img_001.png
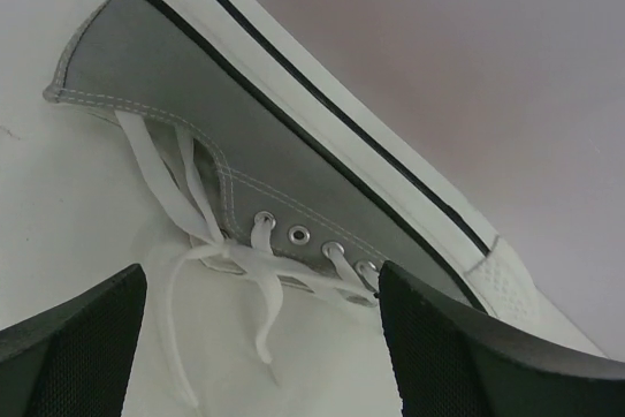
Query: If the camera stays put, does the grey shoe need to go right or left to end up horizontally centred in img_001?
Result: right
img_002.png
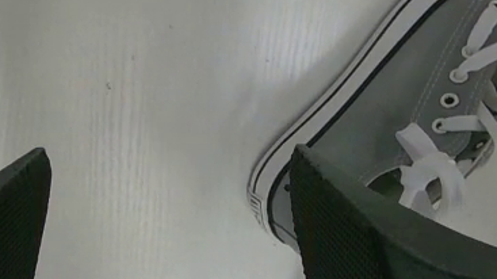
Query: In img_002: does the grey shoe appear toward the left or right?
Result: right
